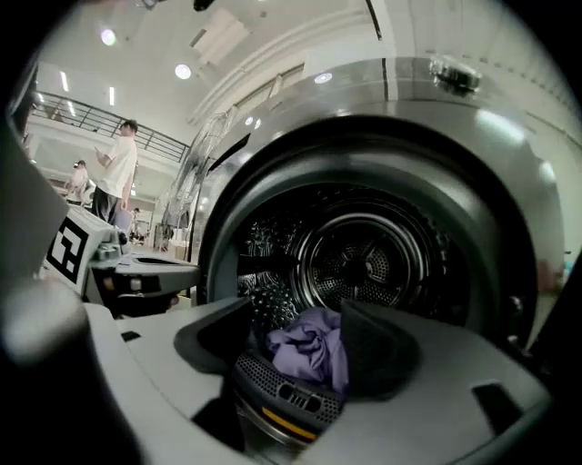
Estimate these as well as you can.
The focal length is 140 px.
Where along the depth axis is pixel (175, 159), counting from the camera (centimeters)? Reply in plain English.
Roughly 352 cm from the viewpoint.
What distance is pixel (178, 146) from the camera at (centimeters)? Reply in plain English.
Pixel (178, 146) sits about 345 cm away.
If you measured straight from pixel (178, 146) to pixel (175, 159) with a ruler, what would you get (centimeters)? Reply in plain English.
approx 47 cm
